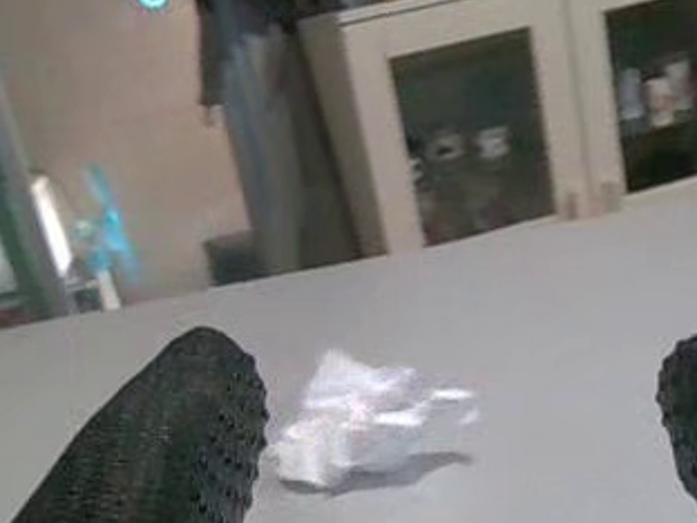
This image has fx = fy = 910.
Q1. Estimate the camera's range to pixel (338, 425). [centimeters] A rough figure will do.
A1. 37 cm

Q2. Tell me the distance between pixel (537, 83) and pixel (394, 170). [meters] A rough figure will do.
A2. 0.22 m

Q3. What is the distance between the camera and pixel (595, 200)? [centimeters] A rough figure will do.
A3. 120 cm

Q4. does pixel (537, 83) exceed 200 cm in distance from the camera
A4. no

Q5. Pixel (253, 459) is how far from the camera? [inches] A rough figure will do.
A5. 4 in

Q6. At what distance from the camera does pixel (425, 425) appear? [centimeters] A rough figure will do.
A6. 39 cm

